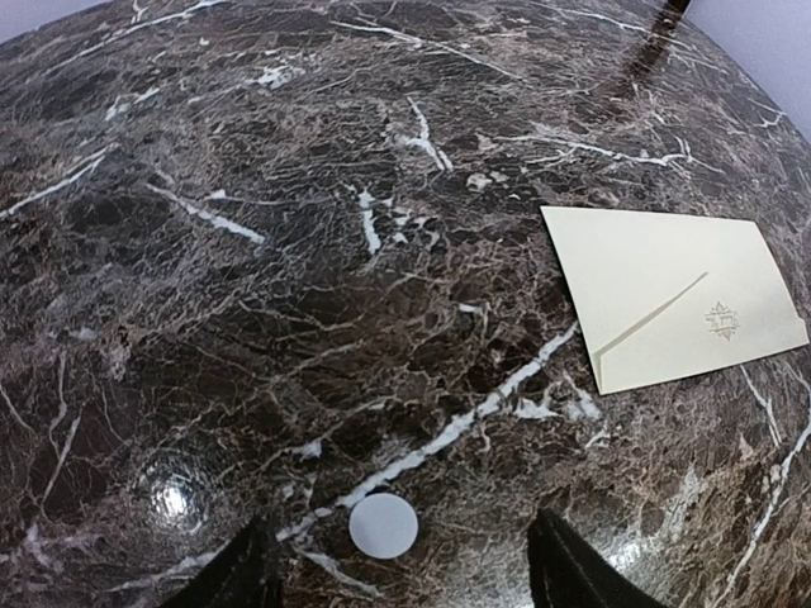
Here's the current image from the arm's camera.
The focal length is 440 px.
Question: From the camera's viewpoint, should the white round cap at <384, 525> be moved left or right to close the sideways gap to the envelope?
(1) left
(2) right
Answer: (2)

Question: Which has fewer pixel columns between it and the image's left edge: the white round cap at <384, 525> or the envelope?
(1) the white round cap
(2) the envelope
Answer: (1)

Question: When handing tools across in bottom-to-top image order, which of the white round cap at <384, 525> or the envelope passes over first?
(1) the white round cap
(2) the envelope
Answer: (1)

